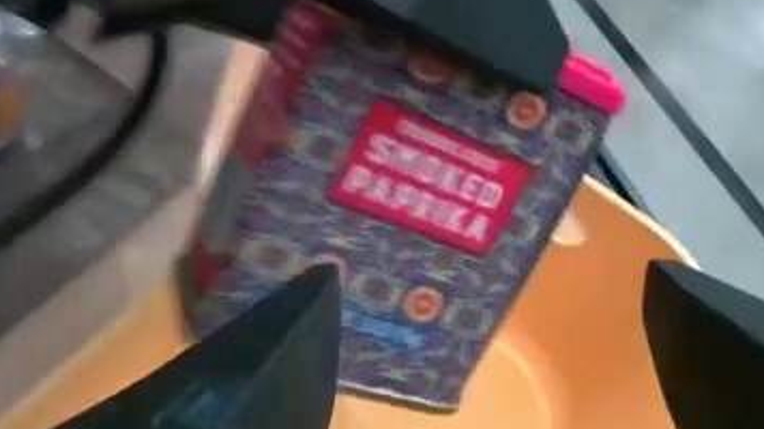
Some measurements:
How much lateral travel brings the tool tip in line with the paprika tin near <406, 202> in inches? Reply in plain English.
Laterally, the paprika tin near <406, 202> lies away from the gripper tips by 0.6 inches to the left.
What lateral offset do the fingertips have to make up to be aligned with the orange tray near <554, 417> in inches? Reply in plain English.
Taken left-right from the claw, the orange tray near <554, 417> is located 1.4 inches to the right.
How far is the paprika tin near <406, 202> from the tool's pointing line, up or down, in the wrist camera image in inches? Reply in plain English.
Relative to where the jaws point in the wrist view, the paprika tin near <406, 202> is 0.2 inches up.
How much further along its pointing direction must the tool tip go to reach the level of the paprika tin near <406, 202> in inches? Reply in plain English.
Measured along the approach axis, the fingertips are short of the paprika tin near <406, 202> by 1.0 inches.
